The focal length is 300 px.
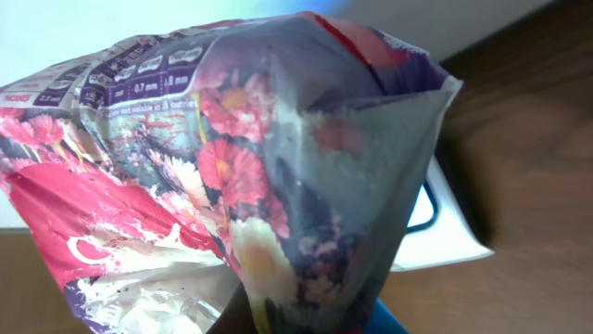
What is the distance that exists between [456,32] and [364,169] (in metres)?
0.23

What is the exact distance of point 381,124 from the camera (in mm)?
64

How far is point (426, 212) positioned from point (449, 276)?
84 millimetres

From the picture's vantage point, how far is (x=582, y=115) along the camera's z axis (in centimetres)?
19.7

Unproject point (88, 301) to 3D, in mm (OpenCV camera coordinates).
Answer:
(-82, 54, 118)

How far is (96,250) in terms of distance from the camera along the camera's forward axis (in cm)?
11.0

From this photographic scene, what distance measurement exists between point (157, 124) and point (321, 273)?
54 mm

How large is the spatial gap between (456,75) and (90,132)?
273 millimetres

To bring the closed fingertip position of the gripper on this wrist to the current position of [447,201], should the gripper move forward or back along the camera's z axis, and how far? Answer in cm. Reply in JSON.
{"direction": "forward", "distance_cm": 9.2}

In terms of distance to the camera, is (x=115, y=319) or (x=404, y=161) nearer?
(x=404, y=161)

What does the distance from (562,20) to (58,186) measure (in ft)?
1.03

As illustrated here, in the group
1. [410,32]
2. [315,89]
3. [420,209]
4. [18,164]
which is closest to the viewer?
[315,89]

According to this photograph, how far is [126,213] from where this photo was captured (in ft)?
0.32

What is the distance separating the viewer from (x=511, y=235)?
0.703ft

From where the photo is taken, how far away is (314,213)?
61 mm

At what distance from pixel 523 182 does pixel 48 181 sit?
0.27 meters

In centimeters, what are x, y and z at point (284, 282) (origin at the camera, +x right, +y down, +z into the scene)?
(-0.2, 2.4, 6.3)

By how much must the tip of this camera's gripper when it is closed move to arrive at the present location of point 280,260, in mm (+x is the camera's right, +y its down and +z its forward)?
(-3, -15, -32)

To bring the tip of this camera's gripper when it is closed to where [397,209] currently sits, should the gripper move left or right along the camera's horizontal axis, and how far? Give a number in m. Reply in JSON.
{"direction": "right", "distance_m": 0.024}

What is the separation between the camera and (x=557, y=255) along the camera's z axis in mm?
195

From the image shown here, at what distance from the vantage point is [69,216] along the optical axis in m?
0.11

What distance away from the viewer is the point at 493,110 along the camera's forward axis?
0.769ft

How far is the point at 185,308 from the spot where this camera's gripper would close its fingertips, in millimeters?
46

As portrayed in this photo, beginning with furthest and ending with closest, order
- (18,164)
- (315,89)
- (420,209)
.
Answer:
(420,209)
(18,164)
(315,89)

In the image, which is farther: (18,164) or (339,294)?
(18,164)

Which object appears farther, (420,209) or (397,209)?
(420,209)

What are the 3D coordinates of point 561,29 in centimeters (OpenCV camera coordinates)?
(19.0, -9.7, 21.2)
